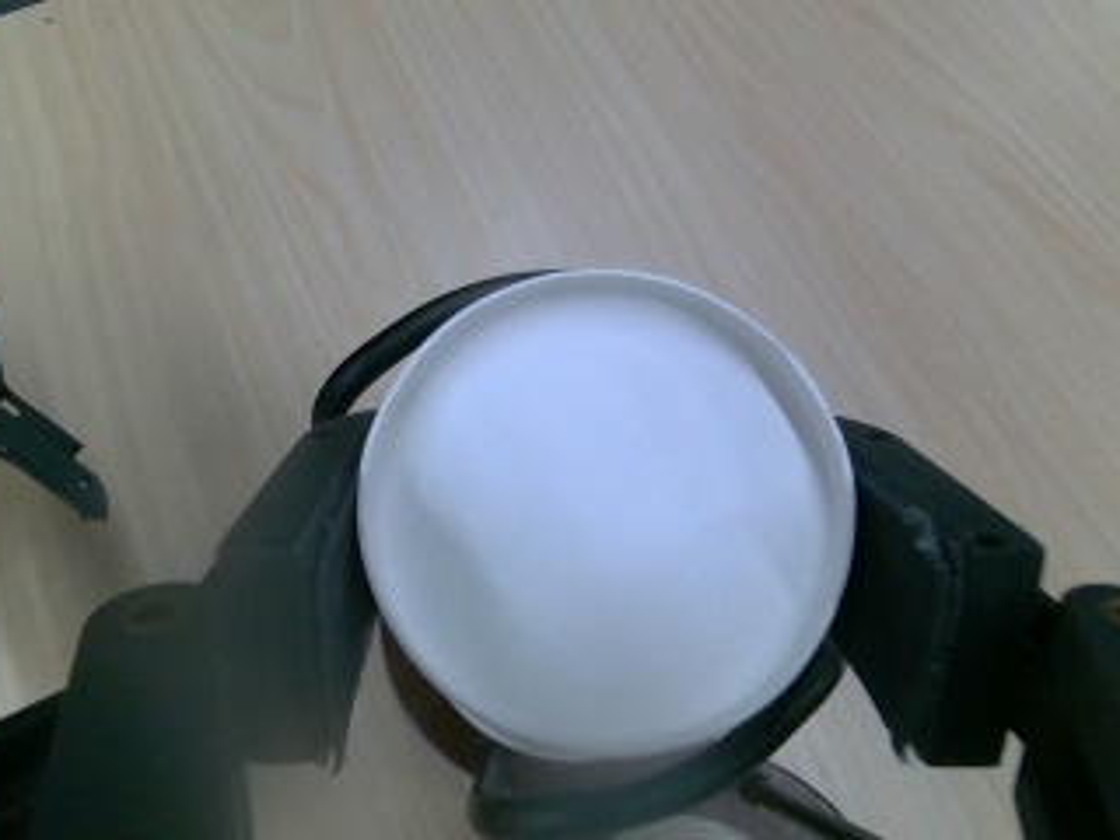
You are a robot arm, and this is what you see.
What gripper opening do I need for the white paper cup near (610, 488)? Something like 5.3 centimetres.
